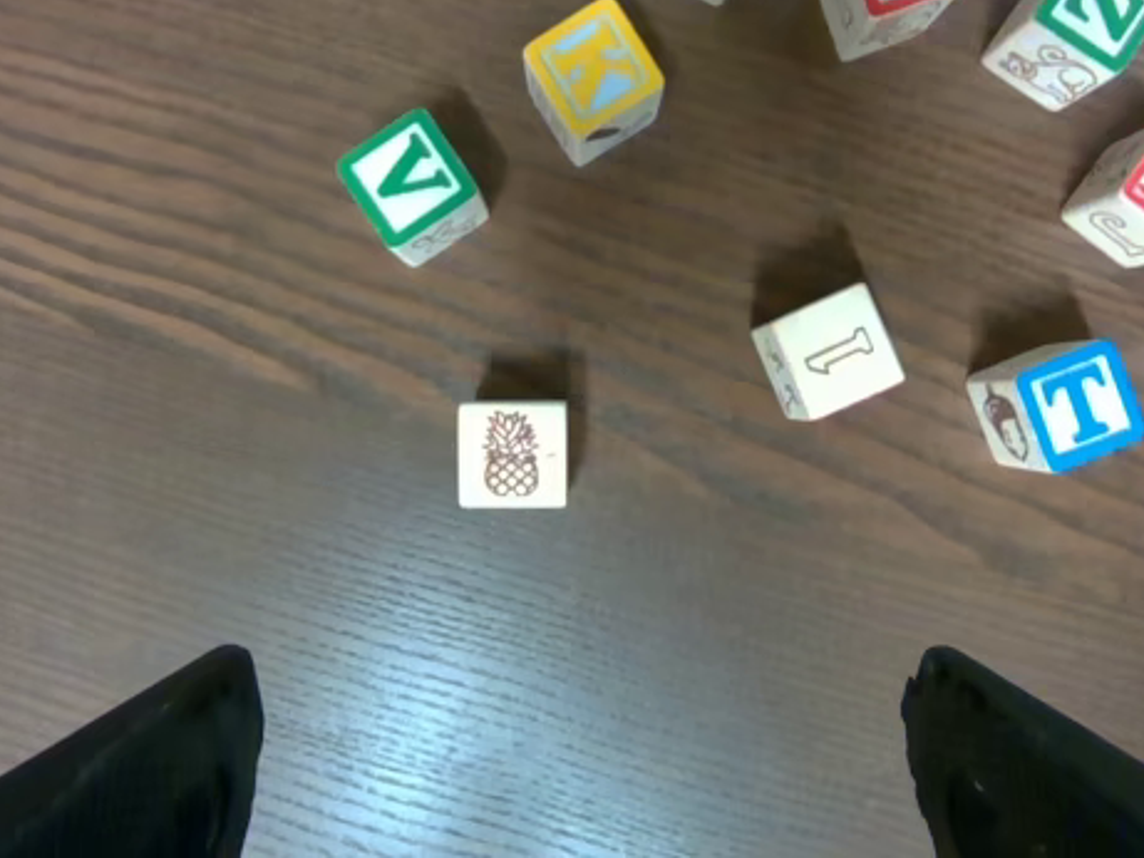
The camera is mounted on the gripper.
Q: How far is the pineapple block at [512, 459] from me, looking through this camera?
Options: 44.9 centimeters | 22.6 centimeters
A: 22.6 centimeters
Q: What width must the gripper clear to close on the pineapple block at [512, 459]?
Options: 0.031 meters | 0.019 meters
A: 0.031 meters
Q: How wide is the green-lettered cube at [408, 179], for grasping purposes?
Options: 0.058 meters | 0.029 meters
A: 0.029 meters
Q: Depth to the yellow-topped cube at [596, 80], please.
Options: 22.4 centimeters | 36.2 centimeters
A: 22.4 centimeters
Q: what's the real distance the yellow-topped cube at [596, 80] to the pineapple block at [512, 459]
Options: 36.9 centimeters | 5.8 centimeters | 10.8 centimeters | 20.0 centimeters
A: 10.8 centimeters
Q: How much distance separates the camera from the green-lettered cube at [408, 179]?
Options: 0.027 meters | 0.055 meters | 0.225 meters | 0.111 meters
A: 0.225 meters
